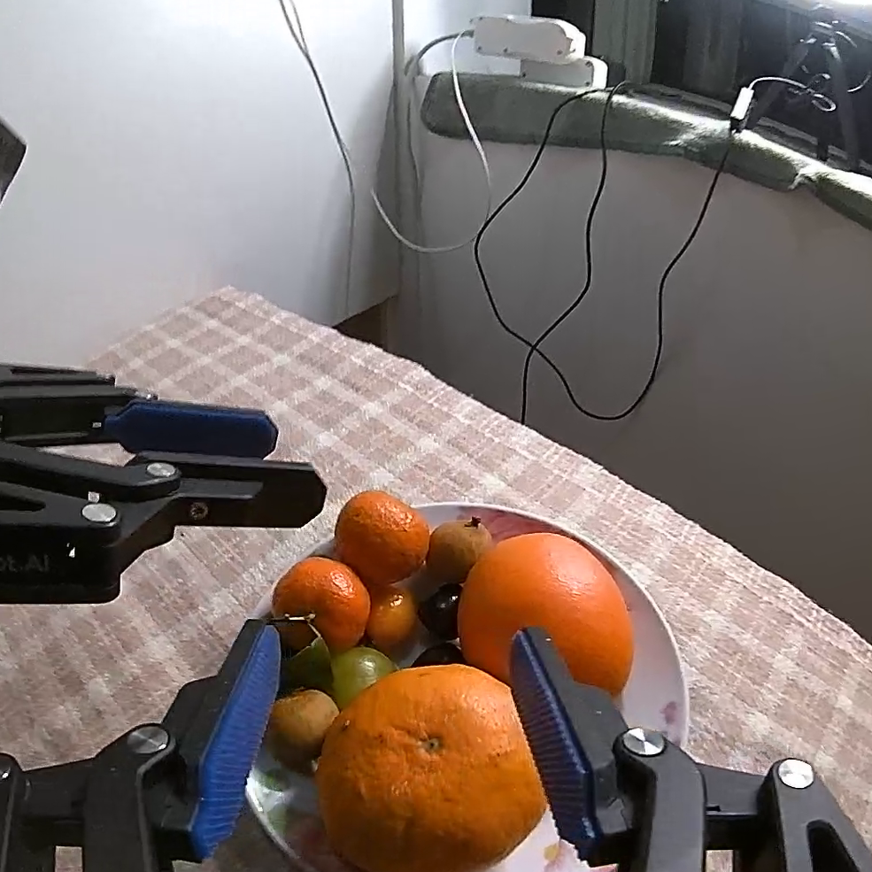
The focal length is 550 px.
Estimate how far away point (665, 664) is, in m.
0.193
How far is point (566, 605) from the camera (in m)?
0.177
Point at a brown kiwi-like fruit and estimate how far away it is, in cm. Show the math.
Position in the image: (457, 543)
Endpoints: (432, 576), (479, 518)
Span in the image = sqrt((479 - 432)**2 + (576 - 518)**2) = 75 px
Actual span ~ 3.2 cm
Depth = focal length * actual span / span in the image = 550 * 3.2 / 75 = 23.5 cm
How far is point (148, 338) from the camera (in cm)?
44.0
